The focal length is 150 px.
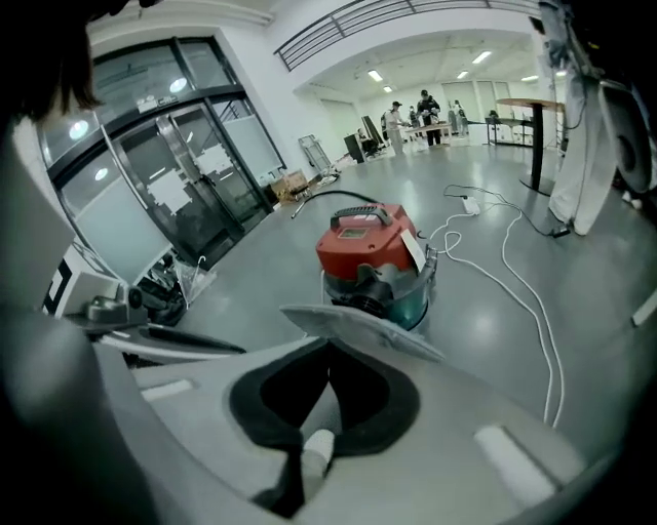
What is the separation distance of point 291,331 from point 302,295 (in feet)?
0.727

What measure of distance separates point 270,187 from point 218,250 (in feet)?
5.229

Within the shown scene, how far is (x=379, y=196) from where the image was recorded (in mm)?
1486

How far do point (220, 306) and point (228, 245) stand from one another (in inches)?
54.80

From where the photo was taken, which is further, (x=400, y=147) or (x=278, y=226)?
(x=400, y=147)

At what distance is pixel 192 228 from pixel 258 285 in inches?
64.43

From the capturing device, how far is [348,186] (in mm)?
2187

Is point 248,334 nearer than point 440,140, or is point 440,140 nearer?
point 248,334

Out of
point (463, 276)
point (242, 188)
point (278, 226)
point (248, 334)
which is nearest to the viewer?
point (463, 276)

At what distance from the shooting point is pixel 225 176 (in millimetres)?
2048

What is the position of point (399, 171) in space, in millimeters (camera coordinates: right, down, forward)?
(1005, -1276, 1914)

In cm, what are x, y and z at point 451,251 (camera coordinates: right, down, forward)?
(62.1, -4.8, 66.8)

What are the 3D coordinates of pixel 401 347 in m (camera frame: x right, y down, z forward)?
(0.091, 0.107, 0.168)

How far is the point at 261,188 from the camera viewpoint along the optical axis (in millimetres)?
2615

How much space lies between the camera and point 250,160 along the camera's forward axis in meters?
2.408

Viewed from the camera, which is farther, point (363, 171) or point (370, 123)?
point (370, 123)

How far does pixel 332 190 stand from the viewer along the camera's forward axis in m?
2.323

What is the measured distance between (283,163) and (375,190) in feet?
7.689

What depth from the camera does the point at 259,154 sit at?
2518mm

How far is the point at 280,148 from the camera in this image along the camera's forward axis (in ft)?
8.834

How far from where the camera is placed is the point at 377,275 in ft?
0.833

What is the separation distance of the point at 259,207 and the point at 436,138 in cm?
446.3

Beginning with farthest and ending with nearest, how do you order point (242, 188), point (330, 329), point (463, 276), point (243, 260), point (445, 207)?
point (242, 188) > point (243, 260) > point (445, 207) > point (463, 276) > point (330, 329)
